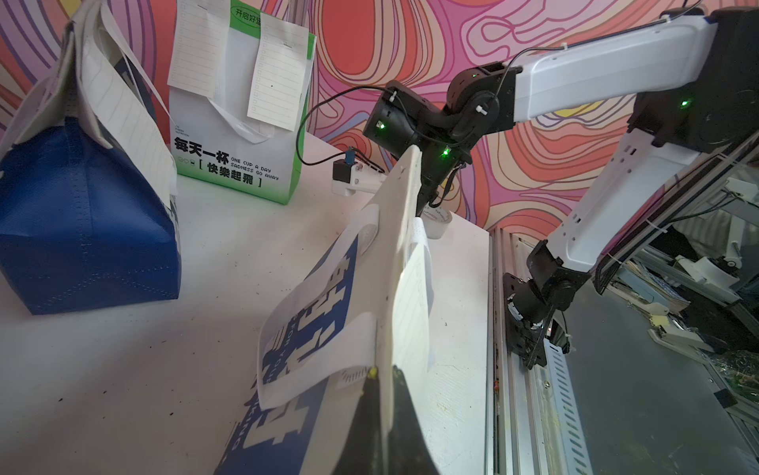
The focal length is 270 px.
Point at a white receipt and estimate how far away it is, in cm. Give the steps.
Position in the image: (283, 50)
Edge pixels: (254, 68), (304, 76)
Size in the image = sqrt((304 - 254)^2 + (76 - 68)^2) = 51 px
Actual size: about 7.3 cm
Depth = focal length * actual size / size in the image = 270 * 7.3 / 51 = 38.6 cm
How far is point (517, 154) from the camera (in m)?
0.681
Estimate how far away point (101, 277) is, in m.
0.257
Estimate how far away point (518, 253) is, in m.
0.710
